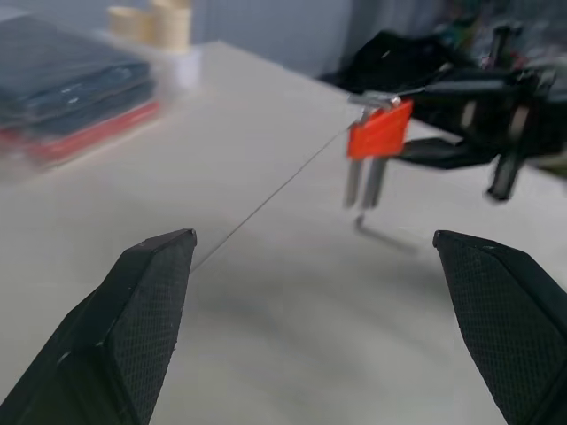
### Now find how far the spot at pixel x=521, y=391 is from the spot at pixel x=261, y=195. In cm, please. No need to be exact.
approximately 32 cm

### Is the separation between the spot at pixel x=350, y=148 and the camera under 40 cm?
yes

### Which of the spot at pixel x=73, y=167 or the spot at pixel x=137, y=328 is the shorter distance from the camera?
the spot at pixel x=137, y=328

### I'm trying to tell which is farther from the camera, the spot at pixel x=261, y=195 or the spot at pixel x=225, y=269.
the spot at pixel x=261, y=195

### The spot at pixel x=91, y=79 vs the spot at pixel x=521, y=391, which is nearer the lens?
the spot at pixel x=521, y=391

